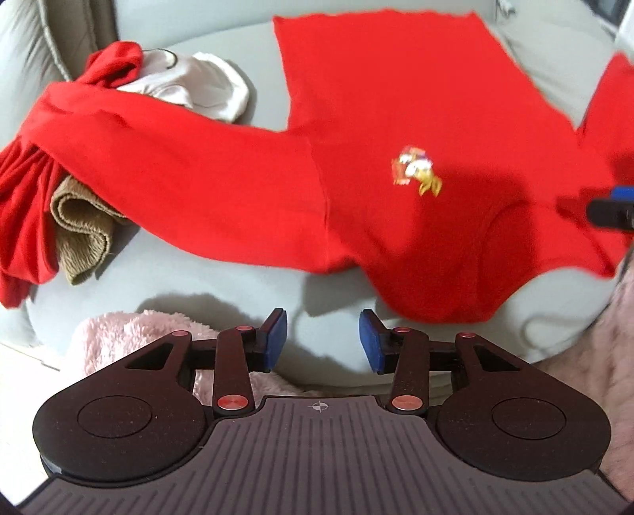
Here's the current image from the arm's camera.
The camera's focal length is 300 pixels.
### ok so the grey sofa located at x=254, y=285 and pixel x=290, y=120, which one is further away from the camera in this shot
pixel x=290, y=120

### How do pixel x=439, y=9 and pixel x=84, y=173 compare, which is closer to the camera?
pixel x=84, y=173

### please estimate depth for pixel x=471, y=261
Give it in metres. Leave out the unit.
0.188

### distance from pixel x=515, y=210 to the grey sofa located at x=254, y=285 in metres? Leave out the unit.
0.215

### Which is closer: pixel x=515, y=210, pixel x=207, y=72?
pixel x=515, y=210

### What's the distance from my viewpoint to pixel x=308, y=81 in metres? Leave out the unit.
0.326

